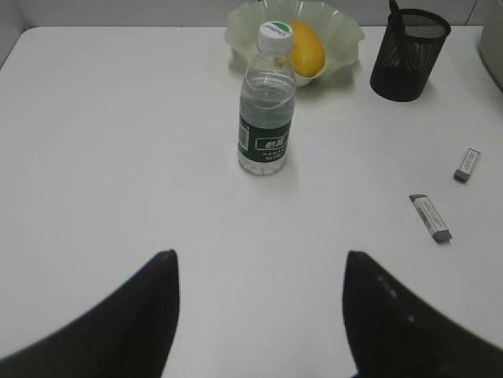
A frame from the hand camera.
Operator: Which direction, right or left, in the image should the bottle near <268, 90> be carried to place it onto the eraser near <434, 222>?
A) right B) left
Robot: A) right
Operator: Is a leftward sweep from the image centre the one that risks meeting the eraser?
A) yes B) no
Robot: B) no
